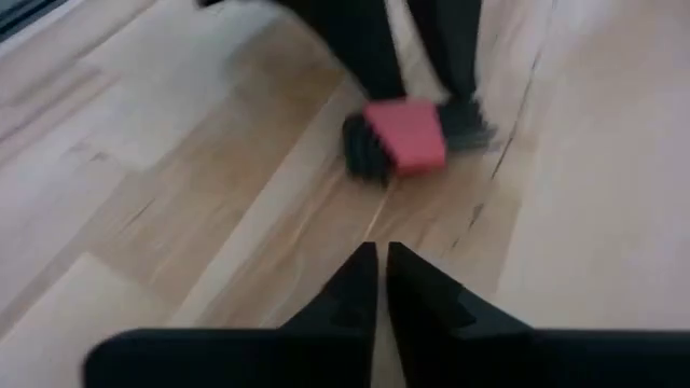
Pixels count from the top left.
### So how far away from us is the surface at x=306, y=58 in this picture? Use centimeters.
Approximately 17 centimeters.

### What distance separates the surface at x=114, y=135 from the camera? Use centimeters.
The surface at x=114, y=135 sits about 15 centimeters away.

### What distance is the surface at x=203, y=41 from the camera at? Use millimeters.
It's about 179 millimeters away.

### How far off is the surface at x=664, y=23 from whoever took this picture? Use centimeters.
Somewhere near 17 centimeters.

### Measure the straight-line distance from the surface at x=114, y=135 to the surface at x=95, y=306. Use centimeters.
Around 7 centimeters, point to point.

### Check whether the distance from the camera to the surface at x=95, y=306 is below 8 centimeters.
No

